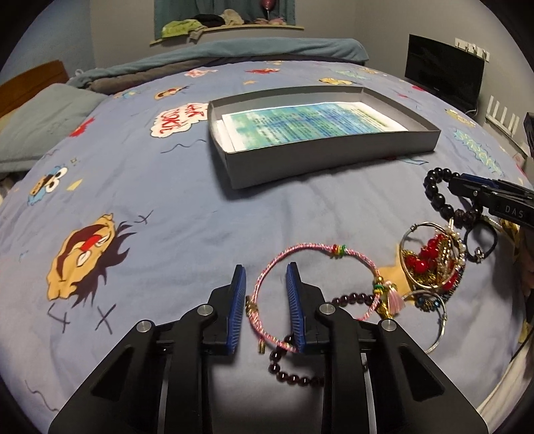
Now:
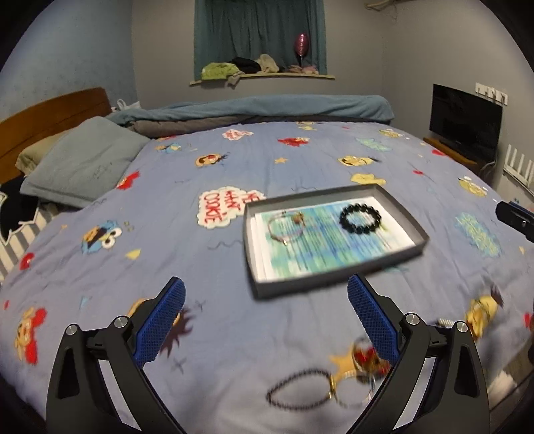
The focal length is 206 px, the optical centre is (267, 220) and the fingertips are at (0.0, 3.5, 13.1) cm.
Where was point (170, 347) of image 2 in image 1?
[95, 289]
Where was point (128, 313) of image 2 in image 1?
[59, 253]
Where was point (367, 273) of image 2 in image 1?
[380, 158]
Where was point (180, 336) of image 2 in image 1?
[109, 268]
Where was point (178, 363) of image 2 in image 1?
[104, 315]
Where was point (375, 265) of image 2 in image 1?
[388, 148]
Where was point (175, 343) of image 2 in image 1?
[101, 280]
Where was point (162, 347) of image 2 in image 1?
[84, 294]
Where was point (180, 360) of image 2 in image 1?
[107, 310]
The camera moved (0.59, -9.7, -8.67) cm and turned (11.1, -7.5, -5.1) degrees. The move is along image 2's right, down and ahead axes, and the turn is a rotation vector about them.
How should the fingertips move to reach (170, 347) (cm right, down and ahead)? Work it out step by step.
In image 1: (95, 289)
Lens distortion: too large to triangulate
Depth by eye ≈ 19.4 cm
Right of the camera ≈ -11.6 cm
Down from the camera ≈ 15.3 cm
Offset = (right, down, depth) − fingertips = (-11.6, 15.3, 19.4) − (0.0, 3.5, 13.1) = (-11.6, 11.8, 6.3) cm
If I closed now, would that point be between the fingertips? no
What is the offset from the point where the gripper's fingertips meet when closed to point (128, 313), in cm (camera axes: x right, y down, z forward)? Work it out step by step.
In image 1: (59, 253)
Lens distortion: too large to triangulate
Depth by eye ≈ 23.1 cm
Right of the camera ≈ -20.4 cm
Down from the camera ≈ 13.7 cm
Offset = (right, down, depth) − fingertips = (-20.4, 13.7, 23.1) − (0.0, 3.5, 13.1) = (-20.4, 10.2, 10.0) cm
If I closed now, would that point be between the fingertips? no
